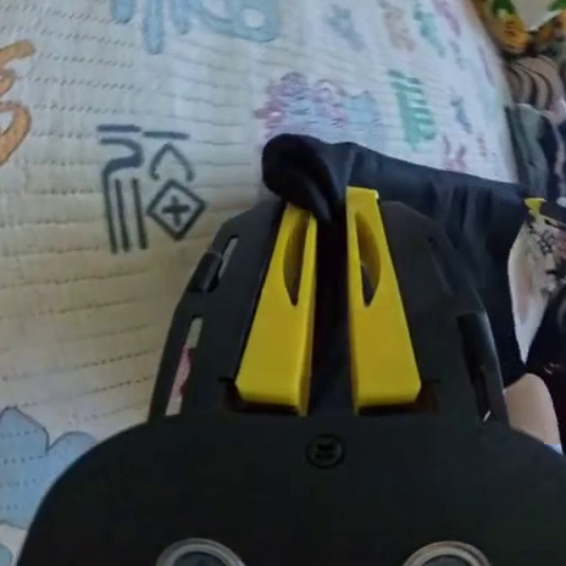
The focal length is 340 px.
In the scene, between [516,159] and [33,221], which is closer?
[33,221]

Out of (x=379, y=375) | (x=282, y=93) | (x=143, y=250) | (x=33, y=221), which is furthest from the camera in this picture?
(x=282, y=93)

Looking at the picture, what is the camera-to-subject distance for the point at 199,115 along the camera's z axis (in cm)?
17.4

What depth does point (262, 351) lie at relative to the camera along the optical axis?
7.7 cm

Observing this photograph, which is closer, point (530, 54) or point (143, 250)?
point (143, 250)

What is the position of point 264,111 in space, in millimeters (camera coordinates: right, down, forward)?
(-14, -109, 203)

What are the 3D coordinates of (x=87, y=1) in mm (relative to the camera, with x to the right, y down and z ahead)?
(-111, -134, 123)

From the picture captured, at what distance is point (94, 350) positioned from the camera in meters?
0.15

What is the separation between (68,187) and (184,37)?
110mm

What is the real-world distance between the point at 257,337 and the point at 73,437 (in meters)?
0.13

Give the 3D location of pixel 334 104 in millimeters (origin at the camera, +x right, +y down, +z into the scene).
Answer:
(40, -142, 247)

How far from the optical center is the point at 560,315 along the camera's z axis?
2.971 feet

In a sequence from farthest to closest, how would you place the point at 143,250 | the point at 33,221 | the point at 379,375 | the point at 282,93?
1. the point at 282,93
2. the point at 143,250
3. the point at 33,221
4. the point at 379,375

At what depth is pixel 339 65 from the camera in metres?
0.25

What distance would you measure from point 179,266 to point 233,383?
0.363ft

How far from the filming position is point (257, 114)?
200mm

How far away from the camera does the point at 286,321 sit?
0.268 ft

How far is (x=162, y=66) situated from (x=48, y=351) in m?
0.15

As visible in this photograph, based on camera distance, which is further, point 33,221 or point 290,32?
point 290,32

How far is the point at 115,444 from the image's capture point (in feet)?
0.19

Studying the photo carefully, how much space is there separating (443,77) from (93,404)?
536mm

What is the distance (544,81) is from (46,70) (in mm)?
1264

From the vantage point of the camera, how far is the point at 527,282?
66.8 centimetres
